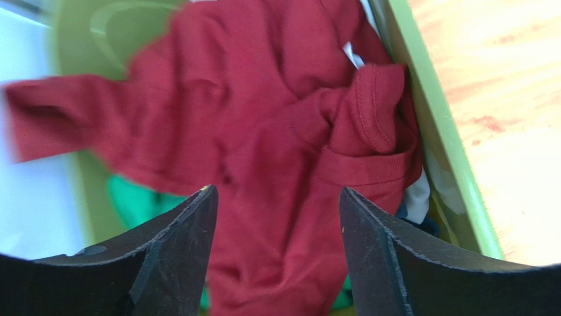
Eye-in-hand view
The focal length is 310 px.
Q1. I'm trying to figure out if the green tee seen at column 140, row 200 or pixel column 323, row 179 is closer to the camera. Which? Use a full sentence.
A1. Between the green tee seen at column 140, row 200 and pixel column 323, row 179, the one closer to the camera is pixel column 323, row 179.

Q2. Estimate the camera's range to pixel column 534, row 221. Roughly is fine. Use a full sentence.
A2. Pixel column 534, row 221 appears at a camera distance of 27 centimetres.

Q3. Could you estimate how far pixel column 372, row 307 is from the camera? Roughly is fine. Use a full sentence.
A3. From the lens, pixel column 372, row 307 is about 10 centimetres away.

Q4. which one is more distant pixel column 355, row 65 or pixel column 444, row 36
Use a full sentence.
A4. Of the pair pixel column 355, row 65 and pixel column 444, row 36, the one farther out is pixel column 444, row 36.

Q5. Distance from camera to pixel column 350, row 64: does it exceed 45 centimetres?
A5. No.

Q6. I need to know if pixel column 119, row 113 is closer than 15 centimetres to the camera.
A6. No.

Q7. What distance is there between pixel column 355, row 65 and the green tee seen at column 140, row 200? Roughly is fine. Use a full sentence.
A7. Measured point to point, pixel column 355, row 65 and the green tee seen at column 140, row 200 are 20 centimetres apart.

